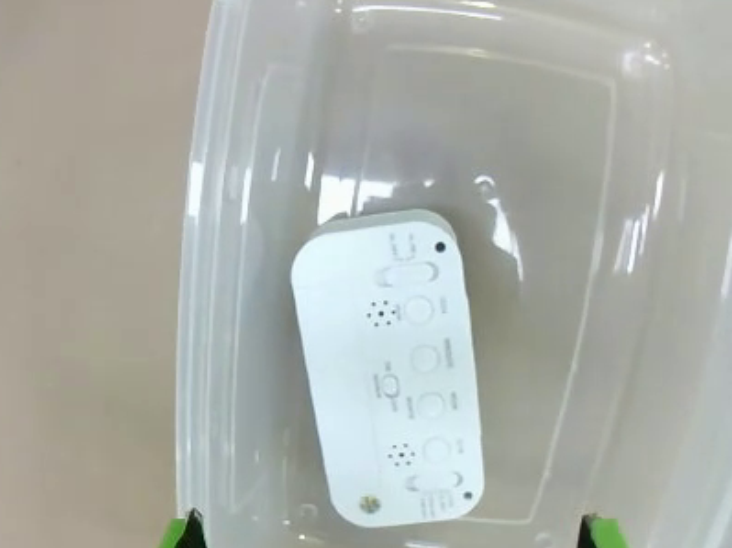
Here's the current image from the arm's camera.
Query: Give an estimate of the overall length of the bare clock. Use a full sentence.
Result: Lengthwise, the bare clock comes in at around 13.9 centimeters.
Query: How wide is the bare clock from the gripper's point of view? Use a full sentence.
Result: The bare clock measures 7.2 centimeters across.
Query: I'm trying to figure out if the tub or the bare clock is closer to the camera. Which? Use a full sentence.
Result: Of the two, the tub and the bare clock, the one nearest the camera is the tub.
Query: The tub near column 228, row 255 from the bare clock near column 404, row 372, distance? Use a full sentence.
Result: From the tub to the bare clock it is 9.3 centimeters.
